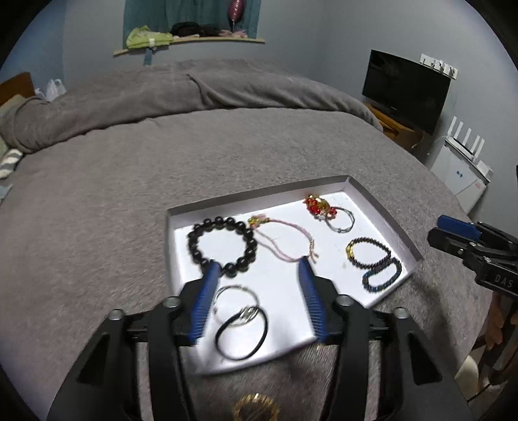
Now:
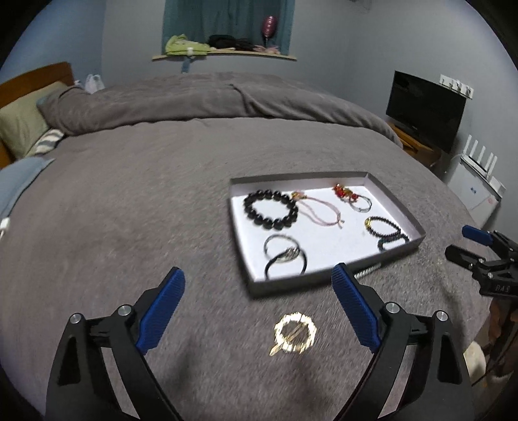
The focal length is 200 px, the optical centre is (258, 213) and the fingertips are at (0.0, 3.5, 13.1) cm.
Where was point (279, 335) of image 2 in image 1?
[238, 418]
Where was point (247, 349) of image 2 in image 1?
out of view
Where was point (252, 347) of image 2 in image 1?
out of view
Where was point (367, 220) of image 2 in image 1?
[350, 246]
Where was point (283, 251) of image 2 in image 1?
[237, 313]
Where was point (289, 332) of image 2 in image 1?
[249, 415]
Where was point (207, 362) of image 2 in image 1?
out of view
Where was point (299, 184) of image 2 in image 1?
[260, 202]
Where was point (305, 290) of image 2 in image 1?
[267, 363]
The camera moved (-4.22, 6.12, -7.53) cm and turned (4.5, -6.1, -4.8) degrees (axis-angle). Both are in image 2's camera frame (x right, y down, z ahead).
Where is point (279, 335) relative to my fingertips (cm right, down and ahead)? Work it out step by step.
Match in image 1: (238, 418)
Lens distortion: too large to triangulate
Depth by eye ≈ 16.9 cm
Right of the camera ≈ 2.1 cm
Down from the camera ≈ 11.9 cm
From the fingertips = (right, down, depth) − fingertips = (2.1, 11.9, 16.9) − (0.0, 3.5, 13.1) = (2.1, 8.4, 3.8) cm
Is that point where the fingertips would close? no
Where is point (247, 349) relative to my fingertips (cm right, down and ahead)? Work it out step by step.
Match in image 1: out of view, so can't triangulate
Depth by eye ≈ 15.6 cm
Right of the camera ≈ -1.1 cm
Down from the camera ≈ 12.8 cm
From the fingertips = (right, down, depth) − fingertips = (-1.1, 12.8, 15.6) − (0.0, 3.5, 13.1) = (-1.1, 9.3, 2.5) cm
Is that point where the fingertips would close? no
